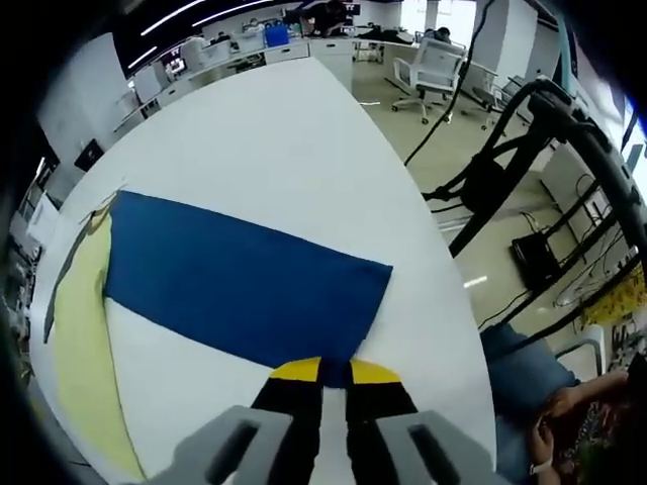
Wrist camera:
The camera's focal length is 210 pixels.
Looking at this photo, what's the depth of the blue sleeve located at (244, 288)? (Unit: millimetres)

Looks like 149 mm.

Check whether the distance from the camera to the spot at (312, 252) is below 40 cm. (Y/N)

Y

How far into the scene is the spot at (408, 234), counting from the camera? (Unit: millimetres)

Around 167 mm.

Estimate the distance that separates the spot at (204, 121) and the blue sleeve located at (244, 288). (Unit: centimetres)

Straight line: 40.4 cm.

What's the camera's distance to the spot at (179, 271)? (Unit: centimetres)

The camera is 15.6 cm from the spot at (179, 271).

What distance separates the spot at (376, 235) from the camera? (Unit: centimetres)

16.7 cm or so.

